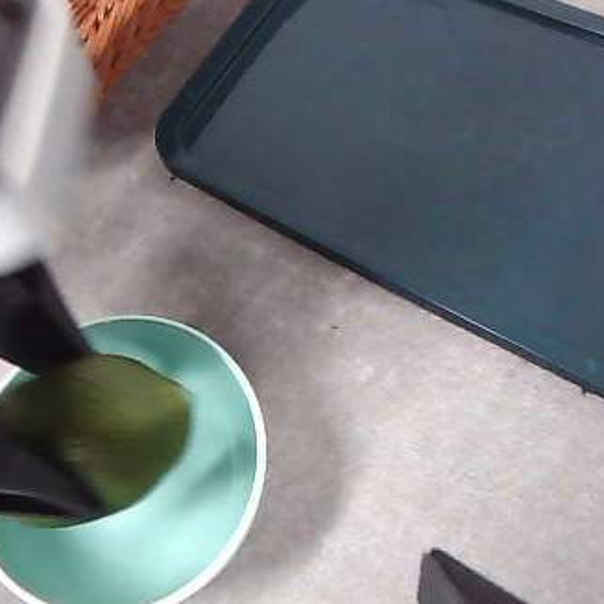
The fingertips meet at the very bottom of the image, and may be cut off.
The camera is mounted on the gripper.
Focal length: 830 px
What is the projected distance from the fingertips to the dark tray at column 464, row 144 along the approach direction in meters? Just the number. 0.295
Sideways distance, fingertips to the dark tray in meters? 0.130 right
